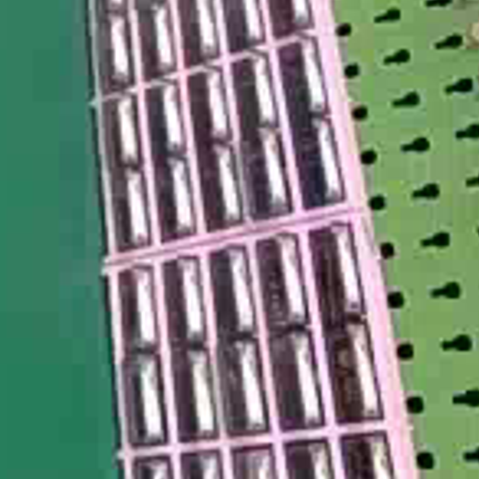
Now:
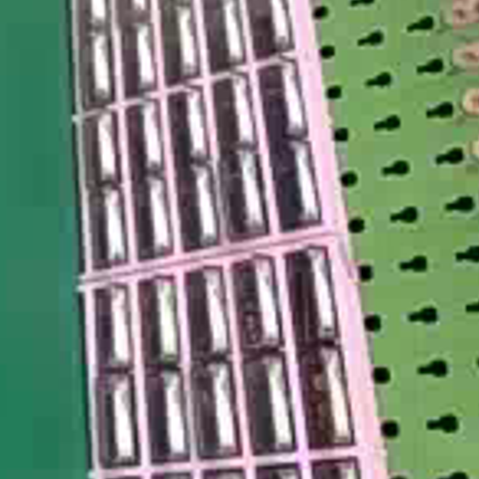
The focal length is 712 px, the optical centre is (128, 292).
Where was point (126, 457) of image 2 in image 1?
[154, 436]
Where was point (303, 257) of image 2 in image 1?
[327, 234]
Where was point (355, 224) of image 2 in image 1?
[377, 202]
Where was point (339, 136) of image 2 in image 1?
[358, 114]
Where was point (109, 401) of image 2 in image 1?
[137, 382]
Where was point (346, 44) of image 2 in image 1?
[362, 21]
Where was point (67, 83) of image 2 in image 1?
[84, 69]
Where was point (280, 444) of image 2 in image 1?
[308, 420]
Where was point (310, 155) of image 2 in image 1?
[331, 133]
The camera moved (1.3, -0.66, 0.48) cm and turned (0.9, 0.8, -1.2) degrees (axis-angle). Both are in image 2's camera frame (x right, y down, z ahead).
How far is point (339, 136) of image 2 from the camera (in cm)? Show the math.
Same point in image 1: (358, 114)
Lens distortion: small
Corrected for the turn = (358, 114) rotated by (-0.9, -0.8, 1.2) degrees = (350, 131)
Disparity in x = 350 - 339 = 11 px
Pixels from centre = 350 - 128 = 222 px
Depth = (focal length * move right - pixels from centre * move ahead) / disparity = (712 * 1.3 - 222 * 0.48) / 11 = (925.6 - 106.56) / 11 = 819.04 / 11 = 74.5 cm
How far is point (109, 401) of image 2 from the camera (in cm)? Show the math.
Same point in image 1: (137, 382)
Lens distortion: small
Corrected for the turn = (137, 382) rotated by (-0.9, -0.8, 1.2) degrees = (125, 393)
Disparity in x = 125 - 109 = 16 px
Pixels from centre = 125 - 128 = -3 px
Depth = (focal length * move right - pixels from centre * move ahead) / disparity = (712 * 1.3 - (-3) * 0.48) / 16 = (925.6 - (-1.44)) / 16 = 927.04 / 16 = 57.9 cm
